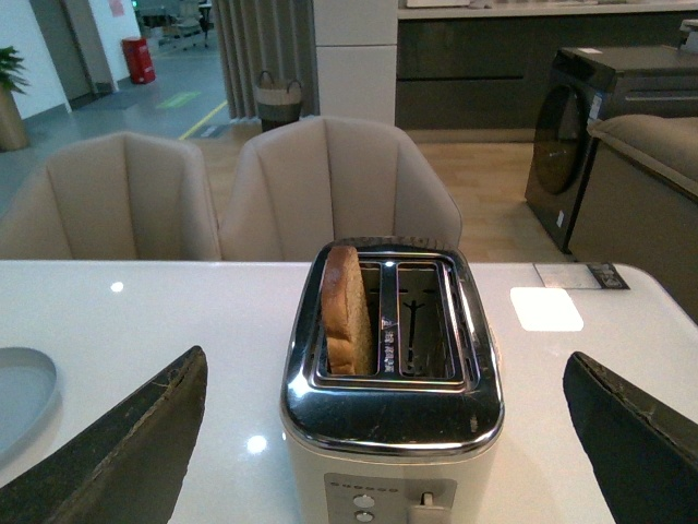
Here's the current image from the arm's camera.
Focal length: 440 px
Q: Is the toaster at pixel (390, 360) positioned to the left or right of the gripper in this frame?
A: Right, judging by the image.
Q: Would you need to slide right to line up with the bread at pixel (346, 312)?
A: no
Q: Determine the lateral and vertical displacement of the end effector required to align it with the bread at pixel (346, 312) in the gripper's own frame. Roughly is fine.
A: To center the bread at pixel (346, 312) on the tool axis, the gripper moves 1 cm to the left and 11 cm down.
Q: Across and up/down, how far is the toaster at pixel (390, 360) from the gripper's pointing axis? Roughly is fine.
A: Move the gripper 2 cm to the right and 15 cm down.
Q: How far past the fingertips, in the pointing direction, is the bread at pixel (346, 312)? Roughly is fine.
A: 18 cm.
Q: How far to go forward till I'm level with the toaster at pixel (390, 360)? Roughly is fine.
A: Roughly 16 cm.
